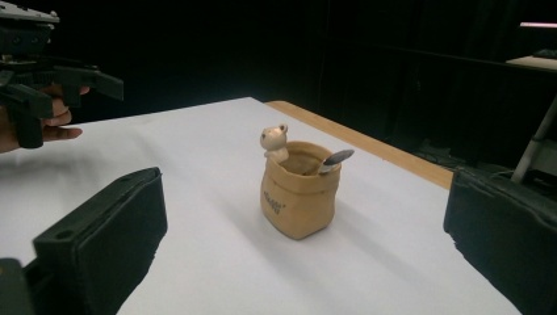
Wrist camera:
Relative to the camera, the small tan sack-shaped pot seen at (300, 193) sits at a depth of 264 millimetres.
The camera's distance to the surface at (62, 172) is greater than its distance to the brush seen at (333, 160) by 148 millimetres.
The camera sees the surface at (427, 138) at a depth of 2045 millimetres.
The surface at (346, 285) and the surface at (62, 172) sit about 385 millimetres from each other.
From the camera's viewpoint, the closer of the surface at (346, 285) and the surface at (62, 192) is the surface at (346, 285).
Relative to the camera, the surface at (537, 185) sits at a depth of 1622 millimetres.
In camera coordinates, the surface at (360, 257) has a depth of 278 millimetres.
